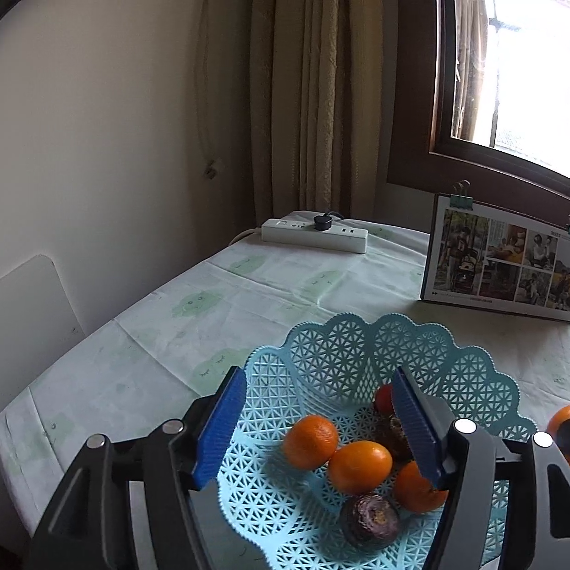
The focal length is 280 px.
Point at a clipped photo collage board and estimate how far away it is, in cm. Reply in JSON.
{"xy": [491, 259], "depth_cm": 32.5}
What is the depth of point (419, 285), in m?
0.390
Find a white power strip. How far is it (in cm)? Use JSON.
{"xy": [341, 236], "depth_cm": 46.0}
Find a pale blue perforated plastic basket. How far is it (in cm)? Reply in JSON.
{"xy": [328, 369], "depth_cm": 23.1}
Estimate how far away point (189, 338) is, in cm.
28.3
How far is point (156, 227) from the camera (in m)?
0.593
